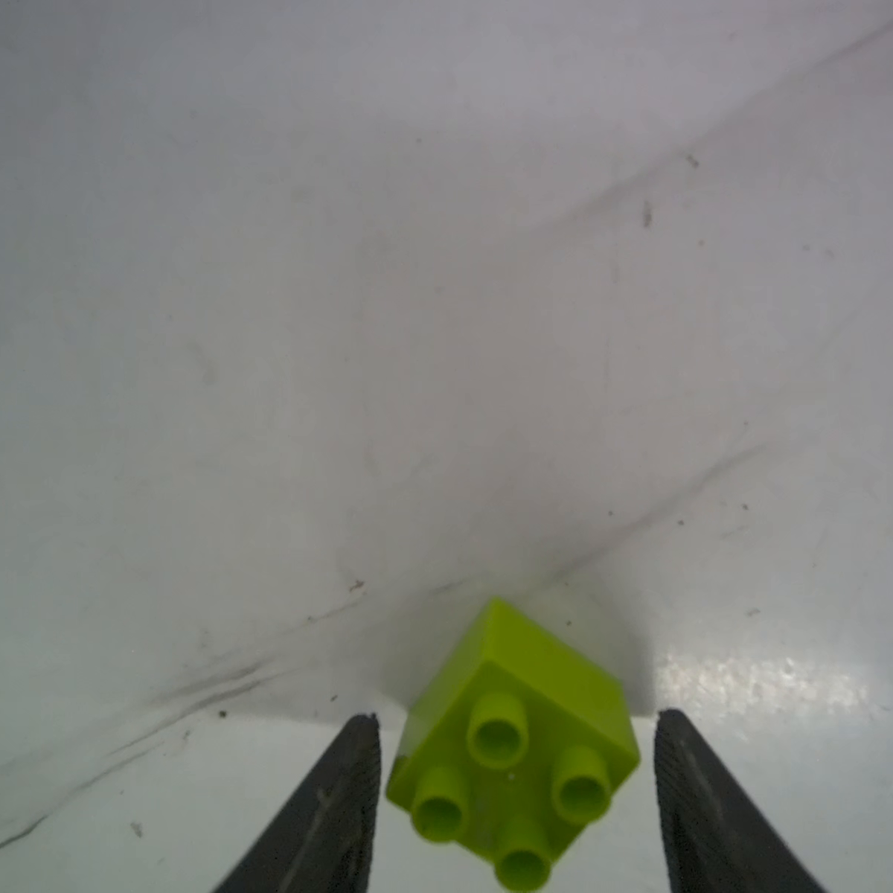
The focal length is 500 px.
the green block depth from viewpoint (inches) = 2.7
